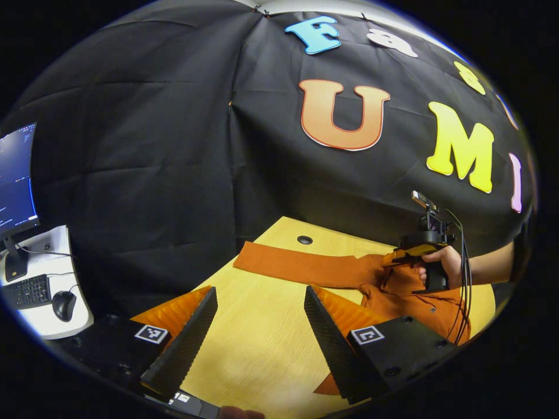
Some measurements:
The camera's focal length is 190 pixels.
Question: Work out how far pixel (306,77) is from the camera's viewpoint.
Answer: ~0.499 meters.

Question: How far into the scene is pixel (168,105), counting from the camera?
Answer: ~0.451 meters.

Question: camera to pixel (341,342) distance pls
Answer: ~0.066 meters.

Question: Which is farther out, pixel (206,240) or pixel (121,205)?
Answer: Pixel (206,240).

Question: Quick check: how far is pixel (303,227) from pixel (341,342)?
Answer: ~0.643 meters.

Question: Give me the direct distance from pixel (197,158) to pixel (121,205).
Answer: ~0.330 meters.

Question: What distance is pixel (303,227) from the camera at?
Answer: ~0.706 meters.

